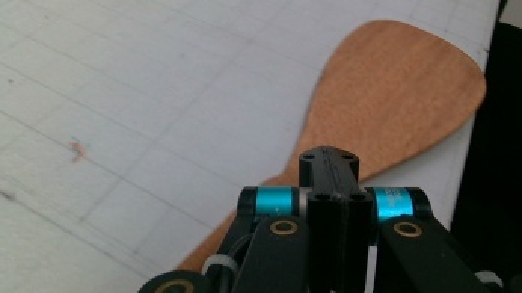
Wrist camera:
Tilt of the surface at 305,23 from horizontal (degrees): 0
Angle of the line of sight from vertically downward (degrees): 35
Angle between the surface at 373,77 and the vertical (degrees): 86
